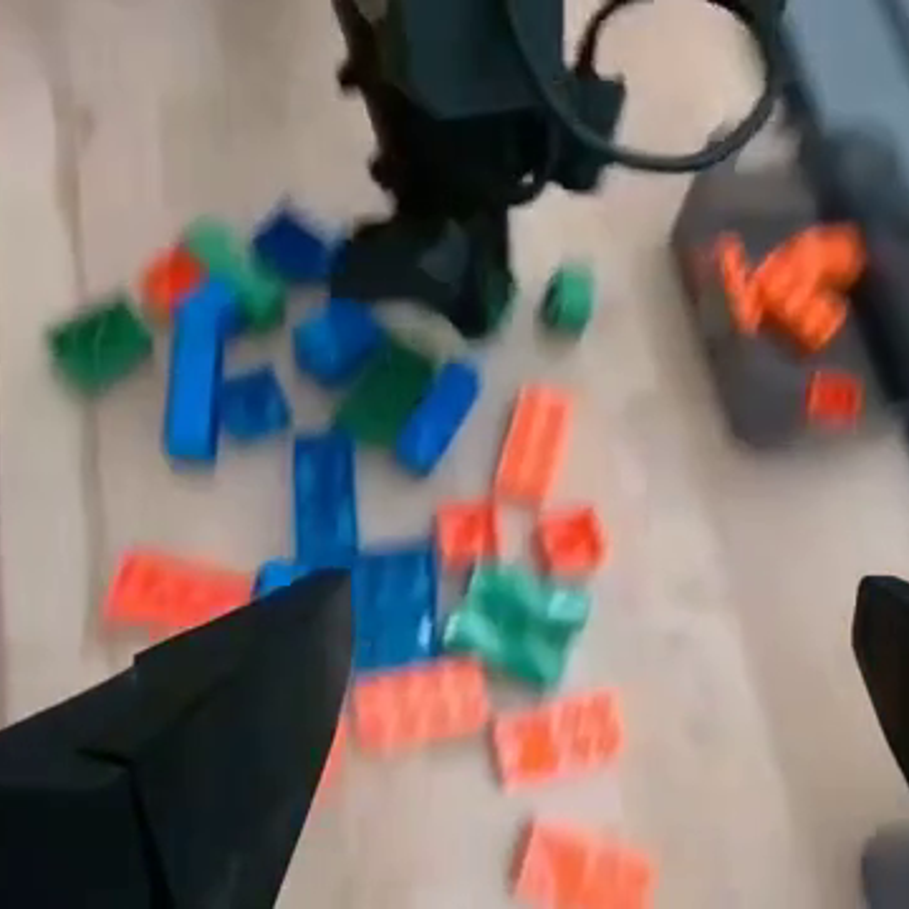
When pixel columns are numbered from the left, which object has the smaller column index, the small green studded plastic brick near (104, 339) or the blue block near (440, 415)?
Answer: The small green studded plastic brick
A person faces the camera. To push the blue block near (440, 415) toward the small green studded plastic brick near (104, 339), which way should they slide it, their right or left?
Answer: Right
